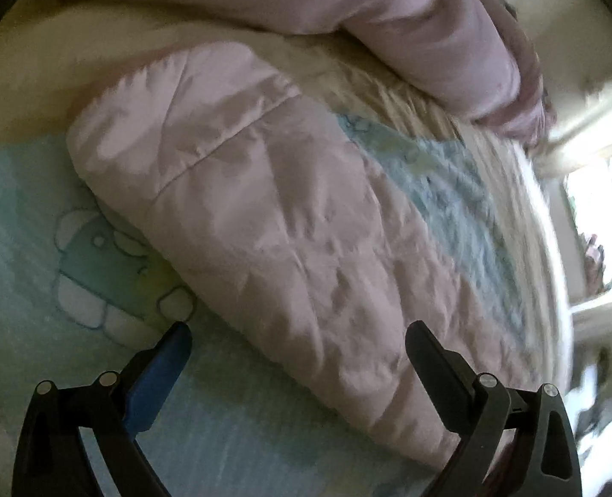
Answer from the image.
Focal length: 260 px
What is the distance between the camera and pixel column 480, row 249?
approx. 299mm

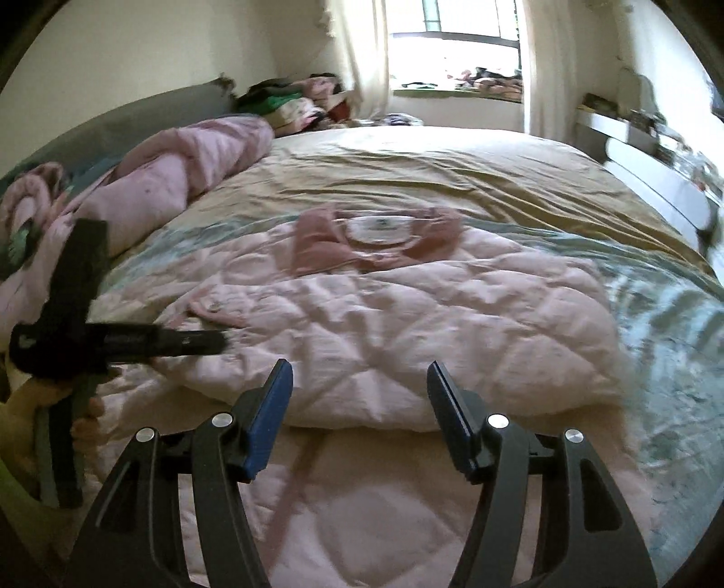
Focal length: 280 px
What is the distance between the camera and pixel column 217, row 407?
approx. 198mm

